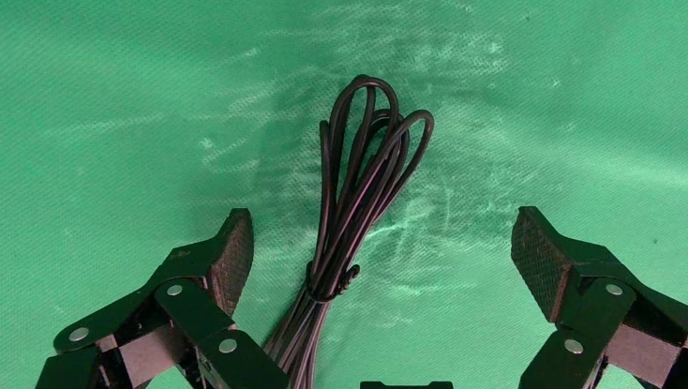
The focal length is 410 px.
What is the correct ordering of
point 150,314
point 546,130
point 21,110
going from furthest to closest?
point 546,130 → point 21,110 → point 150,314

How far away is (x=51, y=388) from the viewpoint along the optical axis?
0.08 m

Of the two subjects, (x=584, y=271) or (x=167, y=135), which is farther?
(x=167, y=135)

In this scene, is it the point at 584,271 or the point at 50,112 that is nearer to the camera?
the point at 584,271

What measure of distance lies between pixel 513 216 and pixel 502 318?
0.161ft

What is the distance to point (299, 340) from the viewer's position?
16.9cm

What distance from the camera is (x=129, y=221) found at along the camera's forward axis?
156mm

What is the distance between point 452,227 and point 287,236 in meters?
0.07

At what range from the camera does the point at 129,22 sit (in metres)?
0.14

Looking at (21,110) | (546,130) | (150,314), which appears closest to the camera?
(150,314)

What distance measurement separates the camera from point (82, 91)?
5.66 inches

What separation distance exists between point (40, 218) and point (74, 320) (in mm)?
42

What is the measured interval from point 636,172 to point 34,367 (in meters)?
0.27

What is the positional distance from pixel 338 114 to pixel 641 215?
0.478 ft

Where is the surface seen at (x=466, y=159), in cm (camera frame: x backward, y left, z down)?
(-16.4, -5.0, -1.4)

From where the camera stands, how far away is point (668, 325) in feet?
0.29

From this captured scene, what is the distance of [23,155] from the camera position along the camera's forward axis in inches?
5.77

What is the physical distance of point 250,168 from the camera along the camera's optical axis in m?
0.16

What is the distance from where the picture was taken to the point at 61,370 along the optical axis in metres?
0.08

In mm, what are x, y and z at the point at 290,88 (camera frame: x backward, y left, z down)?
(-151, 20, -39)

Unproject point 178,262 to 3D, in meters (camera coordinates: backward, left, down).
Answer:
(-0.113, 0.045, 0.019)

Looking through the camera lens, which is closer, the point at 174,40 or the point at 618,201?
the point at 174,40

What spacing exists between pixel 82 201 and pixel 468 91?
150 mm
